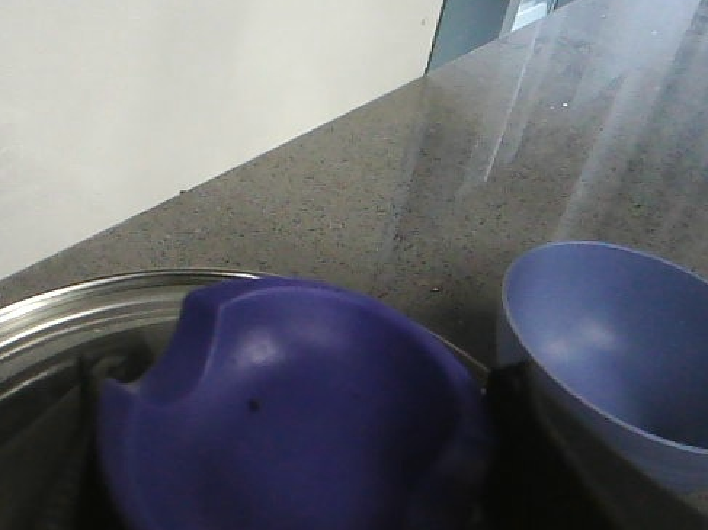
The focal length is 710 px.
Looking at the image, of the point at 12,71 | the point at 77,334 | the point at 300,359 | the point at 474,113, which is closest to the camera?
the point at 300,359

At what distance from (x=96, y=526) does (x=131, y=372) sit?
0.021 metres

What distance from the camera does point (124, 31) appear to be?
15.12 inches

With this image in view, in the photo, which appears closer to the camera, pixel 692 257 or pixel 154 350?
pixel 154 350

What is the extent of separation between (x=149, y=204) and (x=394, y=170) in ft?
0.684

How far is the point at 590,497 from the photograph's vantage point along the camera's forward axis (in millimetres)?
81

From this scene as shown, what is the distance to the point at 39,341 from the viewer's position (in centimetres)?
16.2

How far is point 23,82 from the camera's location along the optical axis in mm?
347

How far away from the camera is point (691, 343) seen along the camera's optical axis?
41.9cm

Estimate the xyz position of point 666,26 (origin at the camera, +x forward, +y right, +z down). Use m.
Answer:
(1.035, 0.445, -0.341)

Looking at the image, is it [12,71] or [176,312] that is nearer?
[176,312]

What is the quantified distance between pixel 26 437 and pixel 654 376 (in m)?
0.400

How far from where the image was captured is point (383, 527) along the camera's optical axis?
0.351ft

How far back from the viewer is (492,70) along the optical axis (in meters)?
0.801

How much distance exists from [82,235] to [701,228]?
1.597ft

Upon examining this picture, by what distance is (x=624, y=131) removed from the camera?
0.733 metres

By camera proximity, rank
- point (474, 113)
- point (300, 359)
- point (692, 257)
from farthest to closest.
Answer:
point (474, 113) → point (692, 257) → point (300, 359)

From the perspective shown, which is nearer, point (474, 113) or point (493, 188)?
point (493, 188)

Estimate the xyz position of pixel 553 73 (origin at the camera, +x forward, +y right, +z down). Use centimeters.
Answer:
(82.5, 22.8, -22.0)

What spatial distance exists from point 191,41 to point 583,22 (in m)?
0.724

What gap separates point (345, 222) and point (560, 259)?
16.2cm

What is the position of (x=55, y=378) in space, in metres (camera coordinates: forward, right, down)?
(0.157, -0.065, 0.025)

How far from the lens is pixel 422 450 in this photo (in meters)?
0.115
